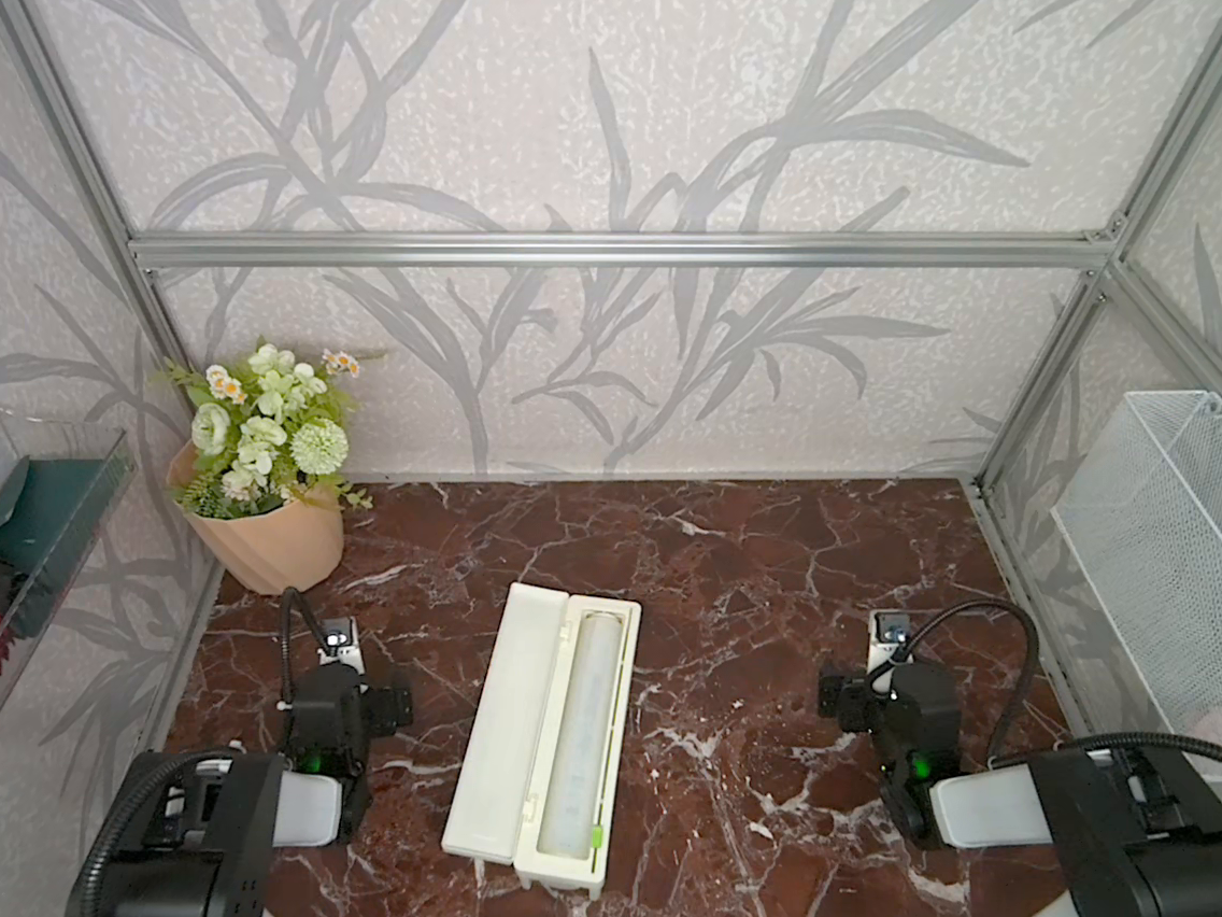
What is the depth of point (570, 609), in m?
0.988
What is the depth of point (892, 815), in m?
0.744
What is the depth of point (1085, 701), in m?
1.045
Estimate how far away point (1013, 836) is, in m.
0.602
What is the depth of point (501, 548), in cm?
115.2
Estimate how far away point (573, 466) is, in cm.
125.3
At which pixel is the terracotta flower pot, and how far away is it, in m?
(301, 539), 0.960 m
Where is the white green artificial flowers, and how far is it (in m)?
(298, 410), 0.884 m
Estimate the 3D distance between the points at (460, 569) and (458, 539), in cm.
5.8
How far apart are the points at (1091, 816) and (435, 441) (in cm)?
96.6
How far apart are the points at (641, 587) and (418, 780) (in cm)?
39.3
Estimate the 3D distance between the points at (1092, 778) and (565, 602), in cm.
60.2
